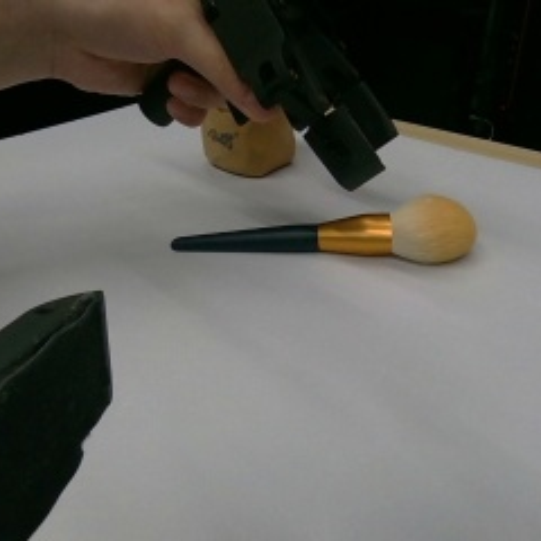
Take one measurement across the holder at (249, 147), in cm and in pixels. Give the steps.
Actual size ~ 7.9 cm
Opposite edges: (204, 142), (294, 142)
Size in the image = 294 - 204 = 90 px
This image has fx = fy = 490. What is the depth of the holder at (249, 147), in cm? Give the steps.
Depth = focal length * actual size / size in the image = 490 * 7.9 / 90 = 43.0 cm
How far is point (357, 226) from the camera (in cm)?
30.9
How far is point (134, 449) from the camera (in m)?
0.205
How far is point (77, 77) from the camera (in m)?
0.275
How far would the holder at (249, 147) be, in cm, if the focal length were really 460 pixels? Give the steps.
Depth = focal length * actual size / size in the image = 460 * 7.9 / 90 = 40.4 cm
